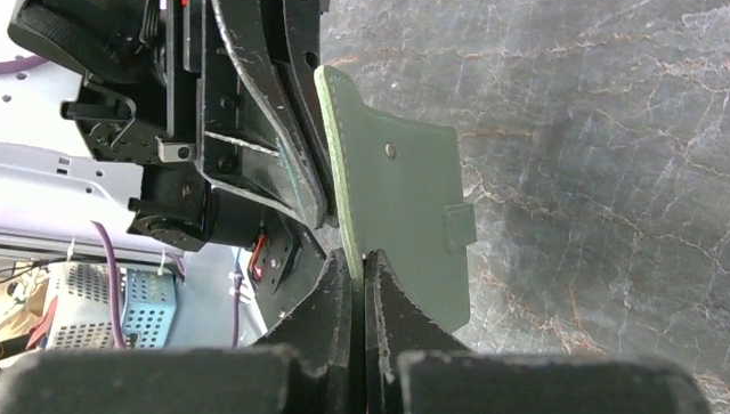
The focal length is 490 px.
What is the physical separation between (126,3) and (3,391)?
285 millimetres

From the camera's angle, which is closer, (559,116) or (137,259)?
(559,116)

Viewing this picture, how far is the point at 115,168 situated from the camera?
1.507ft

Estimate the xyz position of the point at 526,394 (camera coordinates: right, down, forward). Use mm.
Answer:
(11, 12, 32)

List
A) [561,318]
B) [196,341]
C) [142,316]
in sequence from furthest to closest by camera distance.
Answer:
[142,316] > [196,341] > [561,318]

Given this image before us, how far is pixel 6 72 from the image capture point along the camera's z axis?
31.9 centimetres

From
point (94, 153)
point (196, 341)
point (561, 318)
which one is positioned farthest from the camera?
point (196, 341)

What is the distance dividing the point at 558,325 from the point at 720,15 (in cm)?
15.1

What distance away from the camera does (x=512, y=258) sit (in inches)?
10.56

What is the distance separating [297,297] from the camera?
47.5 centimetres

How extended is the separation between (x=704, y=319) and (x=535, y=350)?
0.080m

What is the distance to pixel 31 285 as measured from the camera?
0.795 m

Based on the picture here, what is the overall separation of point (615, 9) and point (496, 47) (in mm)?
78

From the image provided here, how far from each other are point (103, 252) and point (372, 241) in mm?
819

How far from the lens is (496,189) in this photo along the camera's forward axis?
0.944 feet

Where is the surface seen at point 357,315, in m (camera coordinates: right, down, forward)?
(-0.002, 0.023, 0.103)

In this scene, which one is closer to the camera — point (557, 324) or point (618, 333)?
point (618, 333)

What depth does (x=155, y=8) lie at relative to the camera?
0.273 metres

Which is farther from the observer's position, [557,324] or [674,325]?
[557,324]

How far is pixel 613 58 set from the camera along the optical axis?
0.238m

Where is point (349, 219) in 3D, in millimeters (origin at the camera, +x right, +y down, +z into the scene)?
(-4, 3, 130)

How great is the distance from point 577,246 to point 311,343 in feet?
0.632

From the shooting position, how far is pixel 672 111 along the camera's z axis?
21.0 cm
